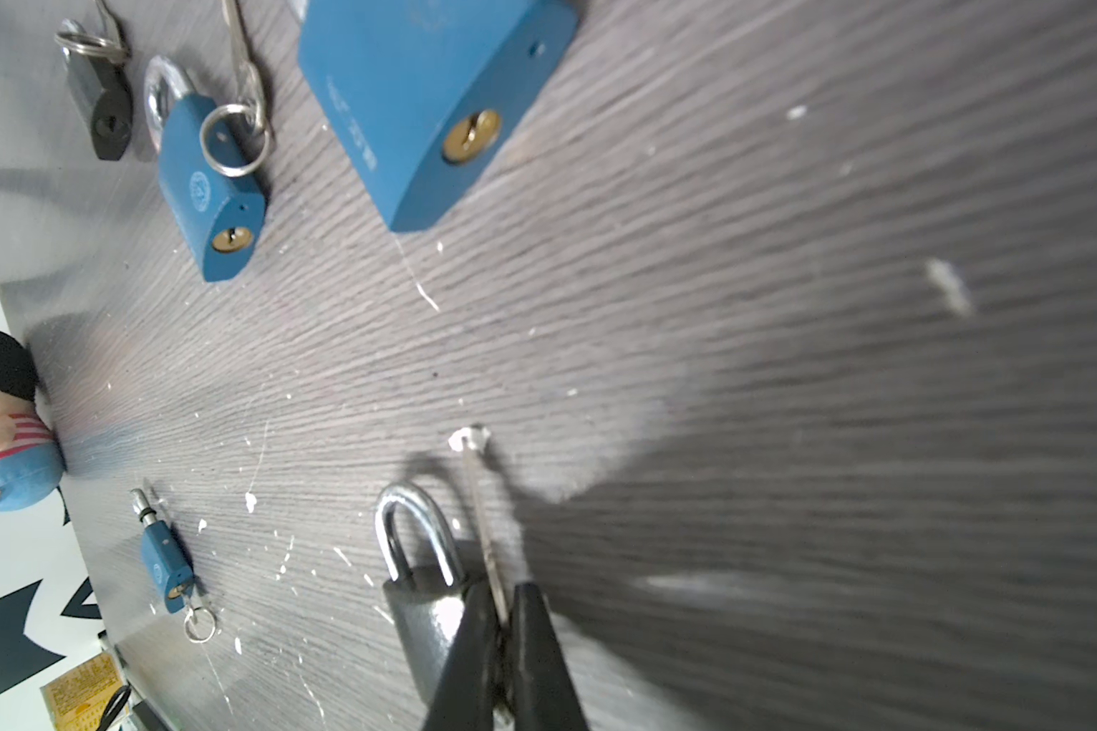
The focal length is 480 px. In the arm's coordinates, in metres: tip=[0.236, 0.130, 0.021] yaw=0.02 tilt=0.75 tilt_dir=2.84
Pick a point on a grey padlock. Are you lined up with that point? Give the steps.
Grey padlock: at (424, 593)
Where the gripper would land if lowered straight down: (529, 580)
Error right in the picture ≈ -0.020 m
Error up in the picture ≈ -0.007 m
Picture right, in the arm's axes = (cos(yaw), sin(yaw)) = (cos(0.02), sin(0.02)) = (1.000, 0.020)
Picture up, in the arm's axes = (-sin(yaw), cos(yaw)) = (-0.020, 1.000)
Move = error right × picture right + error up × picture up = -0.020 × (1.000, 0.020) + (-0.007) × (-0.020, 1.000) = (-0.020, -0.007) m
New position = tip + move = (0.236, 0.130) + (-0.020, -0.007) = (0.216, 0.123) m
Length of the move = √((-0.020)² + (-0.007)²) = 0.021 m
Lined up (within 0.02 m)? 0.021 ≥ 0.02, so no
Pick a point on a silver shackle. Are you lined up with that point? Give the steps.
Silver shackle: at (405, 495)
Where the gripper would land if lowered straight down: (529, 580)
Error right in the picture ≈ -0.030 m
Error up in the picture ≈ 0.011 m
Picture right, in the arm's axes = (cos(yaw), sin(yaw)) = (cos(0.02), sin(0.02)) = (1.000, 0.020)
Picture up, in the arm's axes = (-sin(yaw), cos(yaw)) = (-0.020, 1.000)
Move = error right × picture right + error up × picture up = -0.030 × (1.000, 0.020) + 0.011 × (-0.020, 1.000) = (-0.030, 0.010) m
New position = tip + move = (0.236, 0.130) + (-0.030, 0.010) = (0.206, 0.140) m
Length of the move = √((-0.030)² + 0.010²) = 0.032 m
Lined up (within 0.02 m)? 0.032 ≥ 0.02, so no
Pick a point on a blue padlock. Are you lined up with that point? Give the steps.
Blue padlock: at (439, 17)
Where the gripper would land if lowered straight down: (529, 580)
Error right in the picture ≈ -0.003 m
Error up in the picture ≈ 0.096 m
Picture right, in the arm's axes = (cos(yaw), sin(yaw)) = (cos(0.02), sin(0.02)) = (1.000, 0.020)
Picture up, in the arm's axes = (-sin(yaw), cos(yaw)) = (-0.020, 1.000)
Move = error right × picture right + error up × picture up = -0.003 × (1.000, 0.020) + 0.096 × (-0.020, 1.000) = (-0.005, 0.096) m
New position = tip + move = (0.236, 0.130) + (-0.005, 0.096) = (0.231, 0.226) m
Length of the move = √((-0.005)² + 0.096²) = 0.096 m
Lined up (within 0.02 m)? 0.096 ≥ 0.02, so no
